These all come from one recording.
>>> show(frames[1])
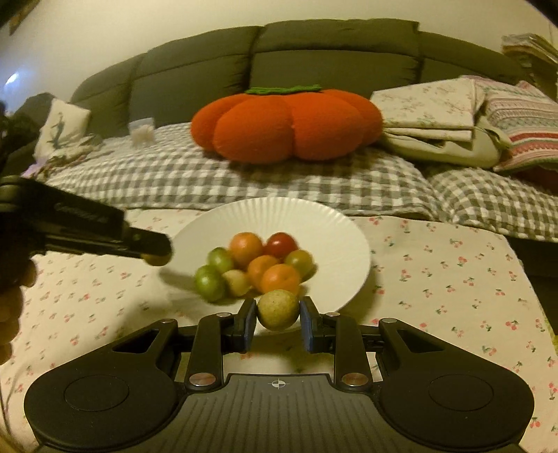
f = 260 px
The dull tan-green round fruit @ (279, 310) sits 13.1 cm from the camera.
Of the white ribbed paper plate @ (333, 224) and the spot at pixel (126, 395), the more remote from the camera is the white ribbed paper plate @ (333, 224).
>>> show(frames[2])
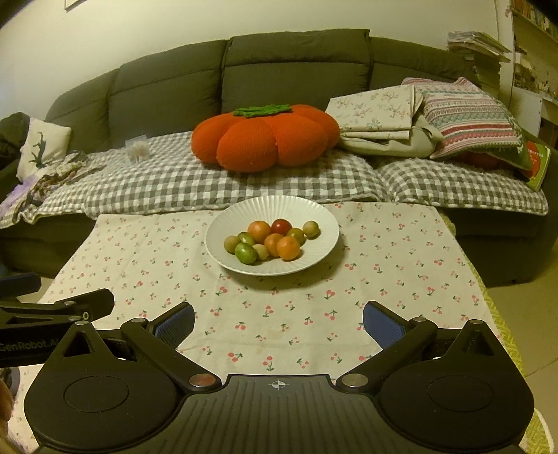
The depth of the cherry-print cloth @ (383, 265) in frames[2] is 38.4 cm.
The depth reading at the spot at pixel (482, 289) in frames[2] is 30.5 cm.
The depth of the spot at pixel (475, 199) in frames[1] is 32.3 cm.
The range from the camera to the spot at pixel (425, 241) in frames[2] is 41.3 cm.
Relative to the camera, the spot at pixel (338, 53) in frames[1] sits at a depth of 67.6 cm.
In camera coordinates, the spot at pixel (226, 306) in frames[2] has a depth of 34.6 cm.
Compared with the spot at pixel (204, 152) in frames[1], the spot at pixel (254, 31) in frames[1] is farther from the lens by 31.7 cm.
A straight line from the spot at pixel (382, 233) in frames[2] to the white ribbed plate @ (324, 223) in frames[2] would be 11.3 cm long.
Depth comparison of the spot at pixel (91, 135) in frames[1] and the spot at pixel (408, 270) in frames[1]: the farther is the spot at pixel (91, 135) in frames[1].
